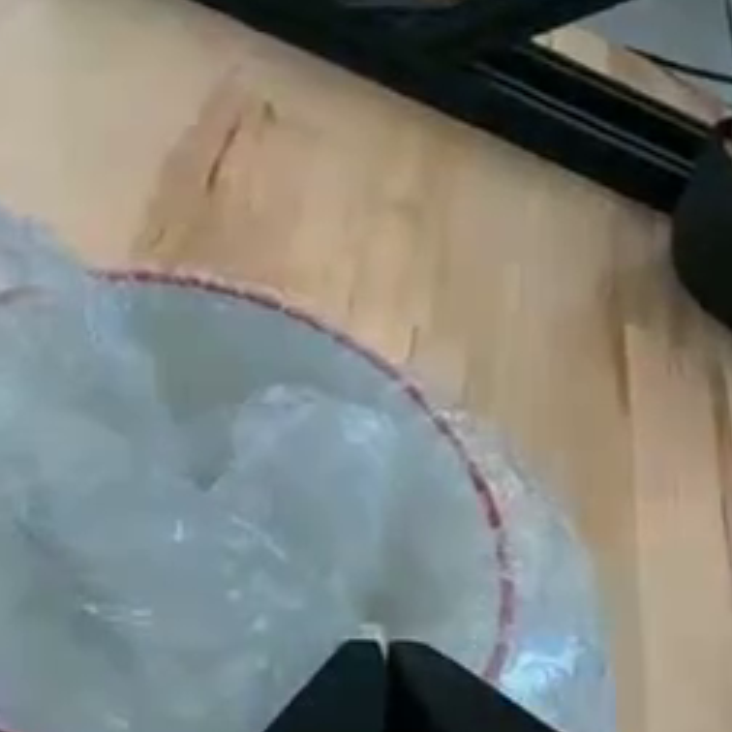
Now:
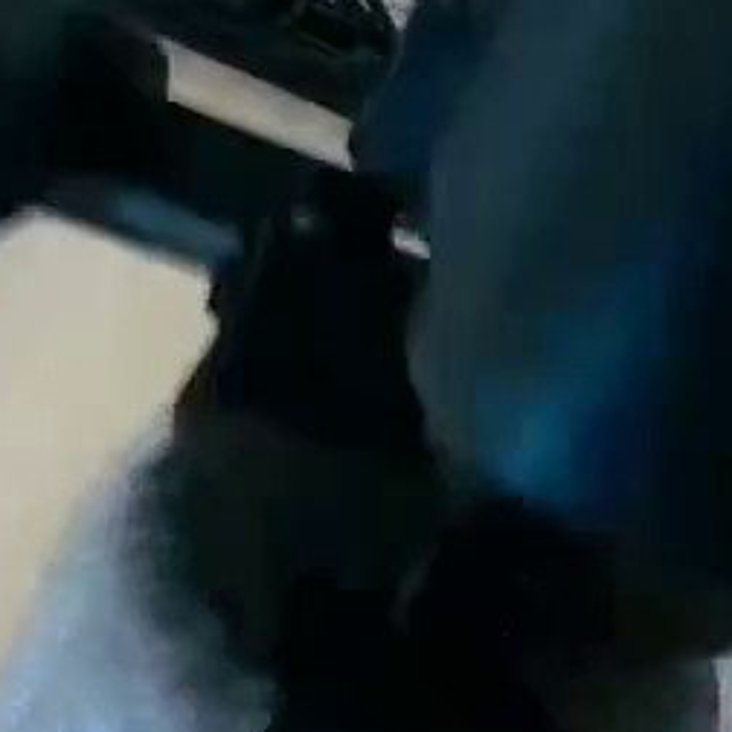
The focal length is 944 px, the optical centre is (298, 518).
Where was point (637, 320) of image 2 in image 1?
moved
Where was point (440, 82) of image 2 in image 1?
moved
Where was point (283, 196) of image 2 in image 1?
moved
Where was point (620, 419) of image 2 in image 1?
moved
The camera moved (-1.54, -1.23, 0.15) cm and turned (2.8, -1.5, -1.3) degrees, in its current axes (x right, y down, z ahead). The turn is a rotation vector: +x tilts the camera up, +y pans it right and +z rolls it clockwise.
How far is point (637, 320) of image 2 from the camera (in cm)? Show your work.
Same point in image 1: it moved, so can't triangulate
Estimated depth ≈ 6.1 cm
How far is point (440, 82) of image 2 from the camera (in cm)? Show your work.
Same point in image 1: it moved, so can't triangulate
Estimated depth ≈ 10.3 cm
